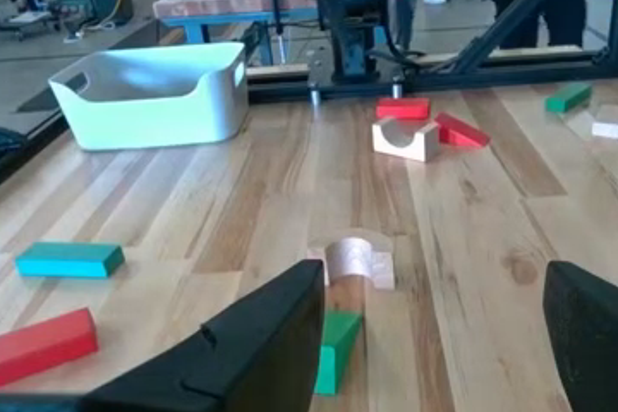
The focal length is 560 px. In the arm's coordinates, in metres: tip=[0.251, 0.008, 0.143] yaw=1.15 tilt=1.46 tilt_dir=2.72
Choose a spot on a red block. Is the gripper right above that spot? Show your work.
Red block: pixel (21, 352)
Where the gripper would land: below the image
Error right in the image ≈ -0.237 m
Error up in the image ≈ 0.156 m
Image right, in the arm's axes = (cos(yaw), sin(yaw)) = (cos(1.15), sin(1.15)) = (0.408, 0.913)
Image up, in the arm's axes = (-sin(yaw), cos(yaw)) = (-0.913, 0.408)
Move = error right × image right + error up × image up = -0.237 × (0.408, 0.913) + 0.156 × (-0.913, 0.408) = (-0.239, -0.153) m
Target = tip + move = (0.251, 0.008) + (-0.239, -0.153) = (0.012, -0.145) m
Distance to move = √((-0.239)² + (-0.153)²) = 0.284 m
Lined up (within 0.02 m)? 0.284 ≥ 0.02, so no
